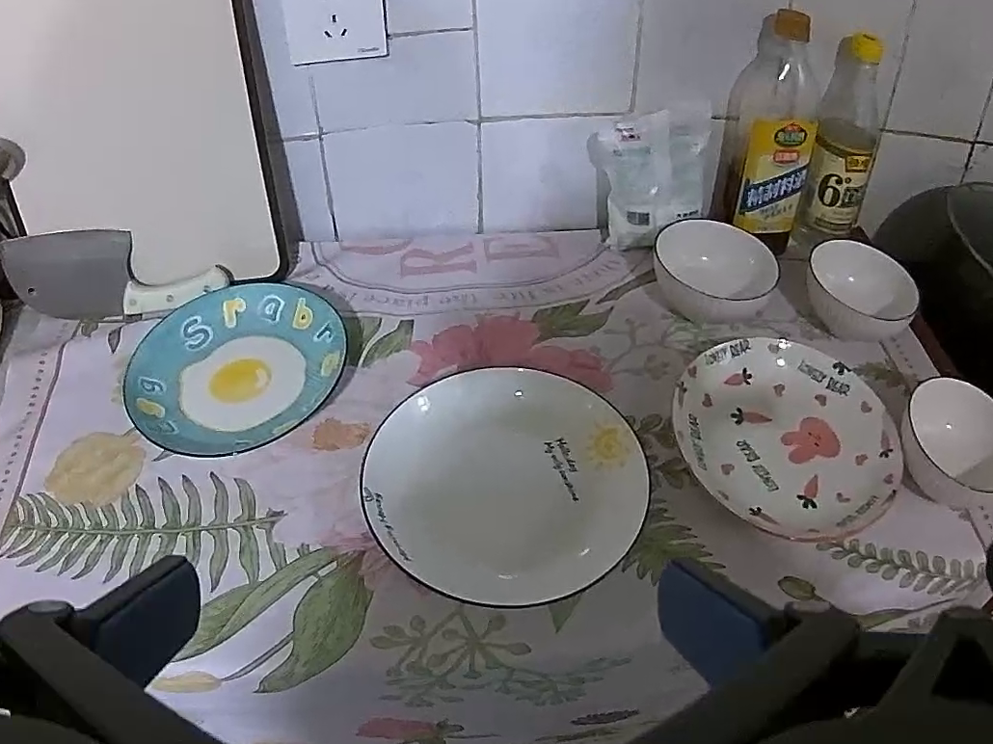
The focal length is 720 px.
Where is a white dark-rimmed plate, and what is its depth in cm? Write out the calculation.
Position in the image: (504, 484)
Endpoints: (359, 478), (650, 495)
Apparent size = √((650 - 359)² + (495 - 478)²) = 291 px
Physical size ≈ 20.0 cm
Depth = focal length · physical size / apparent size = 720 · 20.0 / 291 = 49.5 cm
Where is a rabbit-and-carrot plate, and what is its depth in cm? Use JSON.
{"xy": [789, 435], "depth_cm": 52.5}
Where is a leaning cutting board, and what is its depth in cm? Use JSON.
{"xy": [120, 98], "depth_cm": 56.5}
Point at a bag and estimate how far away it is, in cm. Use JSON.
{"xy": [645, 176], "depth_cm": 63.8}
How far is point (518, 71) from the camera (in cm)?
60.4
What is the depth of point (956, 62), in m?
0.548
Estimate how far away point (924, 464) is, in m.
0.449
